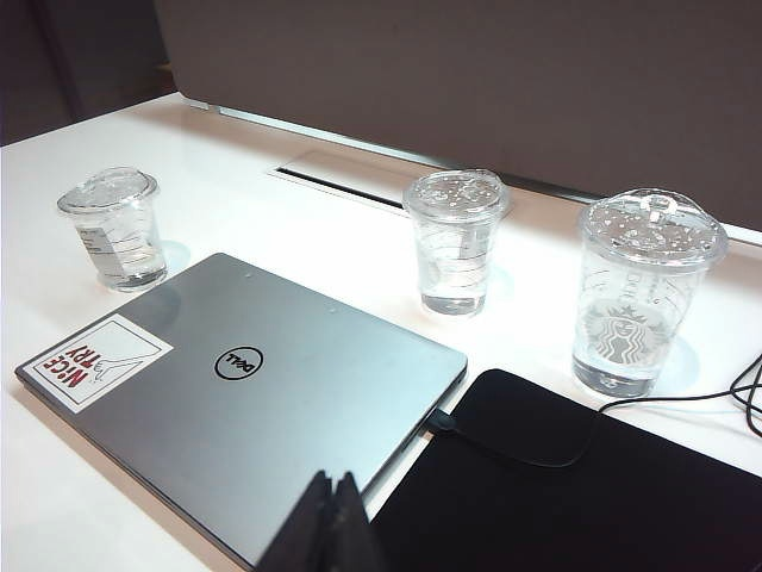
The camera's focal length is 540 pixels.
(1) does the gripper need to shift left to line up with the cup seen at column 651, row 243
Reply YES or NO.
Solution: NO.
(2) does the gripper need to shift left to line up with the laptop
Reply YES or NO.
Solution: YES.
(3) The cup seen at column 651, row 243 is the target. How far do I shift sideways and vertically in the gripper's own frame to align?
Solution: Right: 18.1 cm, then down: 8.7 cm.
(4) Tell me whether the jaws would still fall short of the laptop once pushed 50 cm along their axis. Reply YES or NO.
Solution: NO.
